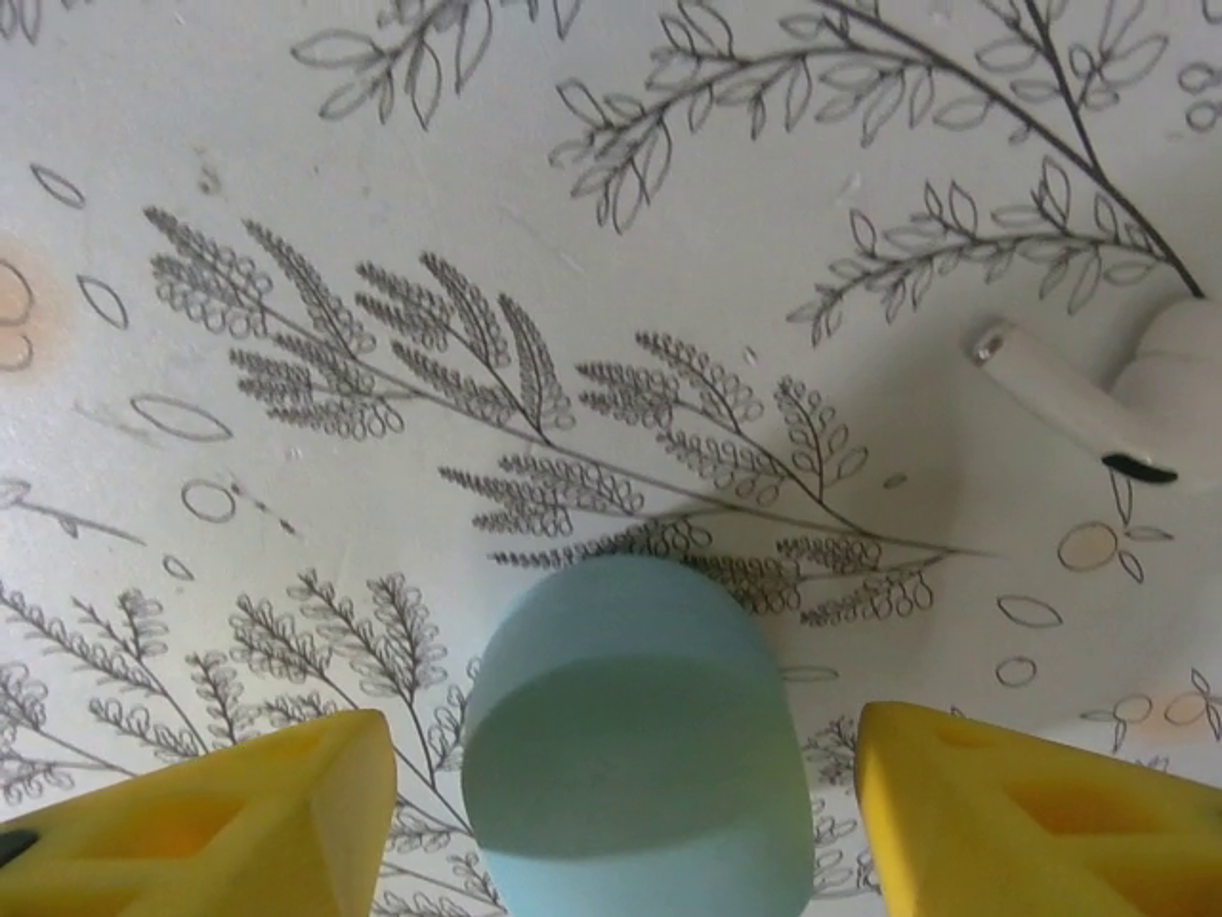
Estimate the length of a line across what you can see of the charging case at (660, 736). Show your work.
Real size ≈ 3.8 cm
Endpoints: (463, 736), (795, 736)
Size in pixels = 795 - 463 = 332 px
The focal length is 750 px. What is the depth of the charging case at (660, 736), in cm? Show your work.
Distance = focal length × real size / size in pixels = 750 × 3.8 / 332 = 8.6 cm
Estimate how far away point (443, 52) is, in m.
0.07
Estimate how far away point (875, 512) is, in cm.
9.9
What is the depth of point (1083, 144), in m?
0.08
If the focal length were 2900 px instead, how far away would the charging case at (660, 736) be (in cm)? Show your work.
Distance = focal length × real size / size in pixels = 2900 × 3.8 / 332 = 33.2 cm
